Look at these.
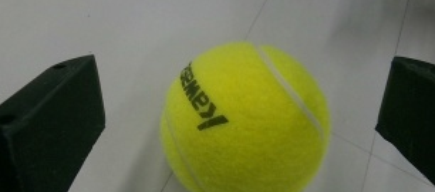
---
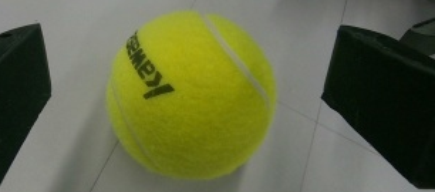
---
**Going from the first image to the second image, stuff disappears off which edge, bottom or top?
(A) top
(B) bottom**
(A) top

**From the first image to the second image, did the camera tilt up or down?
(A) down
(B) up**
(A) down

